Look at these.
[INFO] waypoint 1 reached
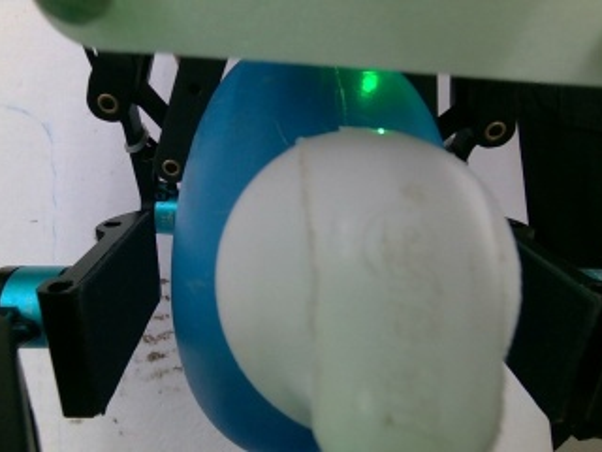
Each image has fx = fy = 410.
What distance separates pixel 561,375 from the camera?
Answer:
Approx. 8 cm
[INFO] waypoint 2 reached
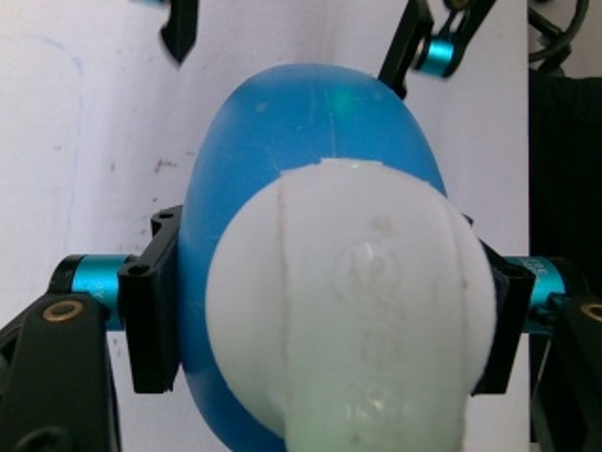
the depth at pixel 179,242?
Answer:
Approx. 9 cm
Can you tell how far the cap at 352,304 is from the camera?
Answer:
Approx. 5 cm
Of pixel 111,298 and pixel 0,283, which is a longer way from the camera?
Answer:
Pixel 0,283
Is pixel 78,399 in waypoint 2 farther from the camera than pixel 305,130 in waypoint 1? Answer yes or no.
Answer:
No
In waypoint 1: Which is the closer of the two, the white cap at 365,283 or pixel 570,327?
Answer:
The white cap at 365,283
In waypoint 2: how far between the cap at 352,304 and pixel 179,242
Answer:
Approx. 5 cm
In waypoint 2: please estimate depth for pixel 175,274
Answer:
Approx. 9 cm
